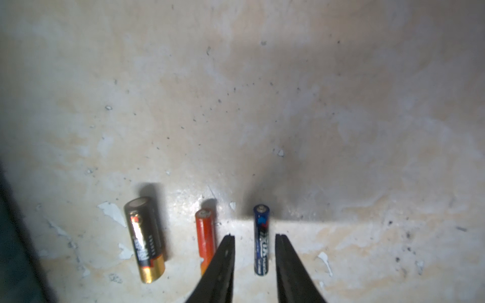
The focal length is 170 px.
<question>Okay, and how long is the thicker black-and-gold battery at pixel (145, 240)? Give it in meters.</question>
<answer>0.049</answer>
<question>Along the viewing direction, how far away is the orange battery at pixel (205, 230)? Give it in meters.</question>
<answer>0.100</answer>
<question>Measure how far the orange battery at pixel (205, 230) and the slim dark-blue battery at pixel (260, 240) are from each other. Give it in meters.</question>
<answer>0.034</answer>
